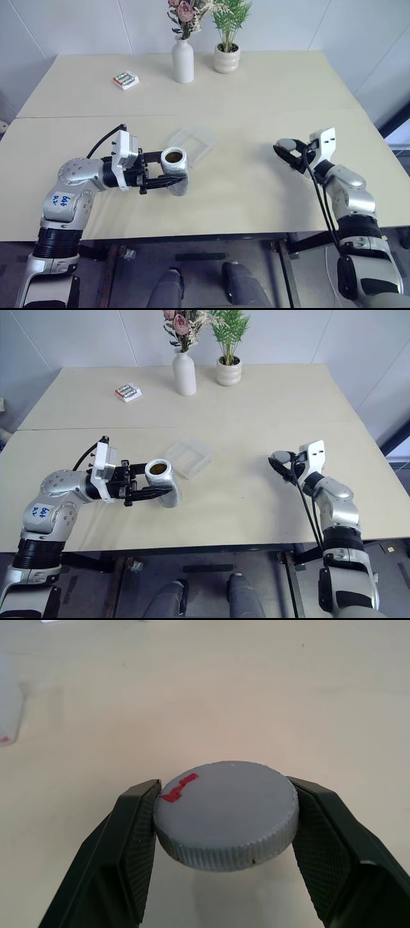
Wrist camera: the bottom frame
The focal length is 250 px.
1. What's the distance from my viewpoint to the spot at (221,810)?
About 78 mm
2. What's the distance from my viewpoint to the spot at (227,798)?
About 82 mm
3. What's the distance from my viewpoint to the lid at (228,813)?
About 77 mm
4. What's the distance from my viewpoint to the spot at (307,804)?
About 77 mm
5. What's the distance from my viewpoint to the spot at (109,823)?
About 67 mm
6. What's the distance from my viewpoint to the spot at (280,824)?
About 70 mm
